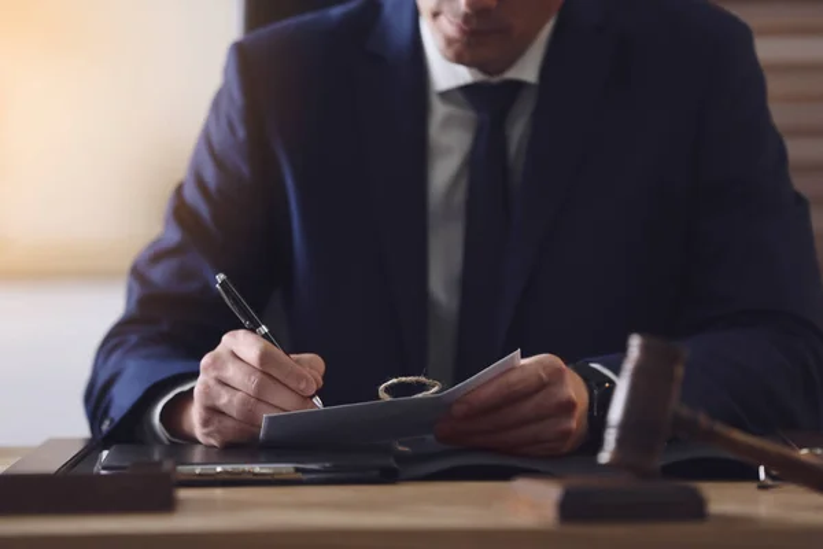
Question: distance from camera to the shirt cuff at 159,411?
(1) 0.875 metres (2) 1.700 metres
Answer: (2)

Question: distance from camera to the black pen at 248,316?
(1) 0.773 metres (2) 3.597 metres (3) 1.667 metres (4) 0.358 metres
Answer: (3)

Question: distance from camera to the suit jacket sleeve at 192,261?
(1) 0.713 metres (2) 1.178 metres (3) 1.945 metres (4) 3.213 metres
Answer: (3)

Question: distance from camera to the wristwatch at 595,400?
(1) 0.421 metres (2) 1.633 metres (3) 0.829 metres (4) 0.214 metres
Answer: (2)

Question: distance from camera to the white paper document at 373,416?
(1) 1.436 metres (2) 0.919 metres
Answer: (1)

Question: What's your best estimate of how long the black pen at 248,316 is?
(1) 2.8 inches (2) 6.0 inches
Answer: (2)

